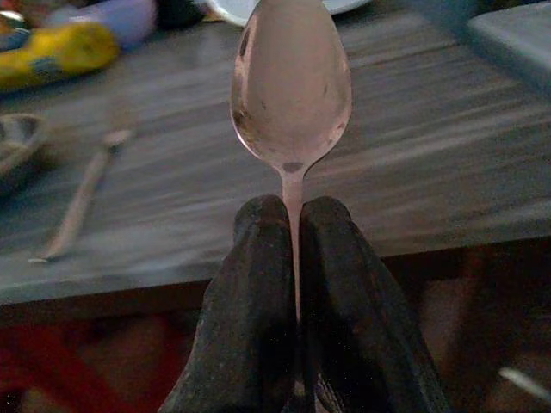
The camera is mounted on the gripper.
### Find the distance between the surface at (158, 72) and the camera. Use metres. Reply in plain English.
Somewhere near 0.437 m.

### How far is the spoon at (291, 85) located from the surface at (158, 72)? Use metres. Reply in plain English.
Just about 0.379 m.

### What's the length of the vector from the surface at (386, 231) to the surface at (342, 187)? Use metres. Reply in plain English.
Somewhere around 0.040 m.

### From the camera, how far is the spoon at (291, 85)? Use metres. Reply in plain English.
0.114 m or so.

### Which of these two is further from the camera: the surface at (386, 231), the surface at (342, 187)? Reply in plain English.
The surface at (342, 187) is farther.

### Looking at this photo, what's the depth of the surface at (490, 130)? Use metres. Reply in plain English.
0.205 m.

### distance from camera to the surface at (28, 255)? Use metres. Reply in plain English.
Maybe 0.203 m.

